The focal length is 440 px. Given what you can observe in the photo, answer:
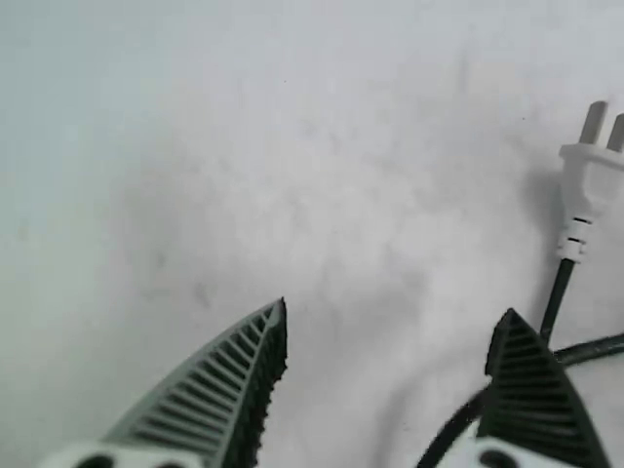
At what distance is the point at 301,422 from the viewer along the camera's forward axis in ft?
0.53

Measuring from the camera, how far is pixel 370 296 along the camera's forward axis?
6.53 inches

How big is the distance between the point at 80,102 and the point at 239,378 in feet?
0.63

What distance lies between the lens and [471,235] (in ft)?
0.54

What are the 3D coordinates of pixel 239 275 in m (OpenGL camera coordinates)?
(-0.030, -0.017, -0.181)

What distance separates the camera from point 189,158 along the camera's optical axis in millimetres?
201

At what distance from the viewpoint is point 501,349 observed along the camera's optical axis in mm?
97

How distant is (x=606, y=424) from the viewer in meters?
0.14

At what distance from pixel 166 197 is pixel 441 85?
12.9 cm

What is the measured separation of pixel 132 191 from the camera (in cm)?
20.4

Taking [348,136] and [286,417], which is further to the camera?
[348,136]

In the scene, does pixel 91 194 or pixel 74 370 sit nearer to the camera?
pixel 74 370

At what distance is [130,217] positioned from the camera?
0.657ft

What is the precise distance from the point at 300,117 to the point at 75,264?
12.1cm

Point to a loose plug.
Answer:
(587, 161)

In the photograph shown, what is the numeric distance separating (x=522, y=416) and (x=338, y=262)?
0.326ft

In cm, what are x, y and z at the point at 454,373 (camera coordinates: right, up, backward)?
(4.9, -4.8, -15.2)

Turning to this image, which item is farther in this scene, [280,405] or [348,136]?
[348,136]
